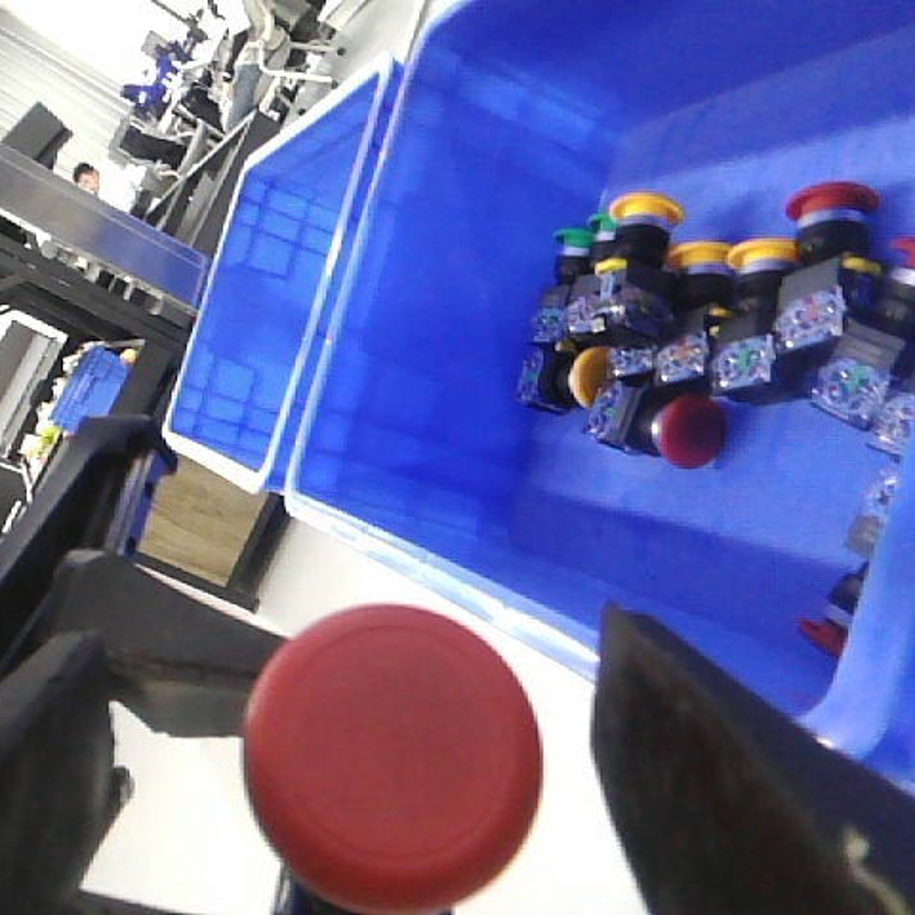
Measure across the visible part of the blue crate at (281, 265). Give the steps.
Actual size: about 32.6 cm
Edge pixels: (219, 471), (329, 98)
Size in the image = sqrt((329 - 219)^2 + (471 - 98)^2) = 389 px
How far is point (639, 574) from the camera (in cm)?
51.5
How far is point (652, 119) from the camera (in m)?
0.62
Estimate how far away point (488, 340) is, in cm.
62.7
